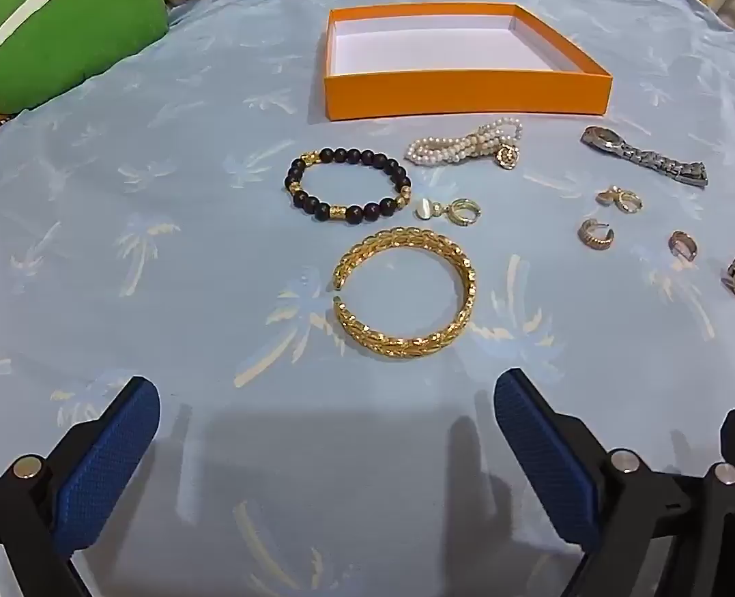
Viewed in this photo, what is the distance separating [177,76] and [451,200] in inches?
13.16

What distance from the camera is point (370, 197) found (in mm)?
207

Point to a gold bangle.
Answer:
(404, 289)

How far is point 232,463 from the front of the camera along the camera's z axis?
0.419ft

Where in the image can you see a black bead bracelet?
(348, 185)

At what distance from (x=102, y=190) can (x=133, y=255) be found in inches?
3.29

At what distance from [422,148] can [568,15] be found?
0.372 metres

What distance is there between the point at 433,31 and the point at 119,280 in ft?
1.254

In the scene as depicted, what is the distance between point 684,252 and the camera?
169 millimetres

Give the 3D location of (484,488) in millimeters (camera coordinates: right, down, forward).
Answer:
(37, 60, 119)

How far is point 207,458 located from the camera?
12.8 centimetres

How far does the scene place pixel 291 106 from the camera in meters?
0.281

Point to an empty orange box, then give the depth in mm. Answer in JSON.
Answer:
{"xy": [467, 98], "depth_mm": 248}

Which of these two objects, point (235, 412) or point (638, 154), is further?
point (638, 154)

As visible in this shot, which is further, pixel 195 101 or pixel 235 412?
pixel 195 101

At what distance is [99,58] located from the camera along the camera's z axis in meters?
0.409

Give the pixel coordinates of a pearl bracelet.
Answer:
[464, 144]

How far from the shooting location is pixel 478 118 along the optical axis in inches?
9.94

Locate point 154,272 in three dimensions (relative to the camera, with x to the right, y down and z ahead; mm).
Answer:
(-102, -11, 183)

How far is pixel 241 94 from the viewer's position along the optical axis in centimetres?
30.7

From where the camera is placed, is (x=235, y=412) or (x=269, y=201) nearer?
(x=235, y=412)

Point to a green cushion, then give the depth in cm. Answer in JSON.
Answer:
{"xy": [51, 30], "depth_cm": 35.4}

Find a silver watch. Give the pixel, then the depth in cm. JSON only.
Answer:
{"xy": [645, 156], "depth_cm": 21.5}
